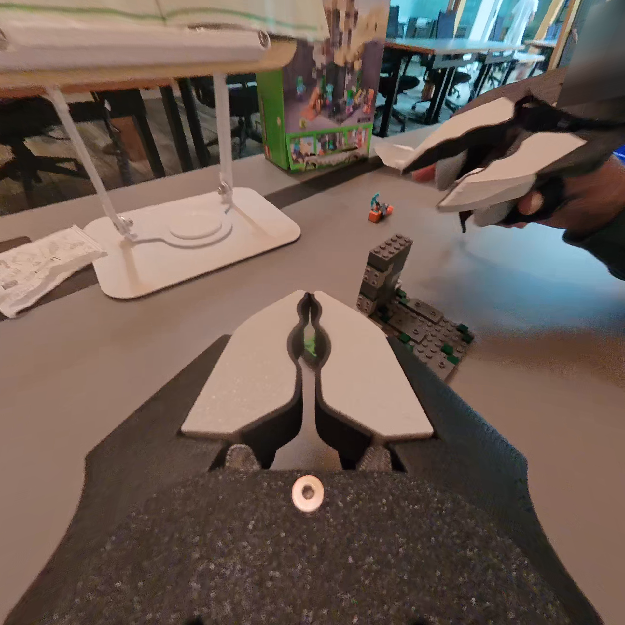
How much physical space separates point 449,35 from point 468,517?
5.130m

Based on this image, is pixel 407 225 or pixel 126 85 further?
pixel 126 85

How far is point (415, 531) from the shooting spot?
0.045 m

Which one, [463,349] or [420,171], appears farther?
[420,171]

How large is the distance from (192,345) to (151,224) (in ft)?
0.655

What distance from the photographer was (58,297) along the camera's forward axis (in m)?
0.246

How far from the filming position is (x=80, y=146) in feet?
0.720

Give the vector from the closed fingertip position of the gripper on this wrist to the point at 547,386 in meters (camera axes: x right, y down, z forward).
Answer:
(0.193, 0.070, 0.071)

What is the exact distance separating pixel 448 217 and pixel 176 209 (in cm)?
39.0

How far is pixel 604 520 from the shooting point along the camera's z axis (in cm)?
15.6

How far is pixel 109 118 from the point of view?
3.732 ft

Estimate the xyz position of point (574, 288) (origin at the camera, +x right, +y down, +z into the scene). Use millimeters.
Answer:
(300, -27, 300)

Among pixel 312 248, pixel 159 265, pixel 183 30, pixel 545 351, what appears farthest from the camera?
pixel 312 248

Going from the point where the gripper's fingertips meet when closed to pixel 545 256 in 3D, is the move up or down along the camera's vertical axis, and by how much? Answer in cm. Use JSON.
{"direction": "up", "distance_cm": 6.4}

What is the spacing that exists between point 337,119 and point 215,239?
0.327m

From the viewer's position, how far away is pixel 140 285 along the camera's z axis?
0.258 m

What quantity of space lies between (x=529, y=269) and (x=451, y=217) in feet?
0.425

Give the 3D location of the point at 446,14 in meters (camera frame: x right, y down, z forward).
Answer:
(1.636, -3.644, 3.203)

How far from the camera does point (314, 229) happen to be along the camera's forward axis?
352 mm

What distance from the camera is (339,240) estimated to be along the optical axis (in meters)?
0.338

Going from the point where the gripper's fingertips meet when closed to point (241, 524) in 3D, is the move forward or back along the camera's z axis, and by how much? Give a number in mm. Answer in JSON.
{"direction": "back", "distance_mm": 99}

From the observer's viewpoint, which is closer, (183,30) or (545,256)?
(183,30)

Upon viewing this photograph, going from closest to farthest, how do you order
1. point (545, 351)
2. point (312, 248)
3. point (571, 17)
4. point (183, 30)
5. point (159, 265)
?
point (183, 30) < point (545, 351) < point (159, 265) < point (312, 248) < point (571, 17)

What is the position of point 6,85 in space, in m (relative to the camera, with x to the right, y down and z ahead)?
(-0.187, -0.138, 0.160)

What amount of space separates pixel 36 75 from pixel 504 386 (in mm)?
392

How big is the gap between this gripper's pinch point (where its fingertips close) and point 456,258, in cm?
26.3

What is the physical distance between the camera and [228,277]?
279 mm
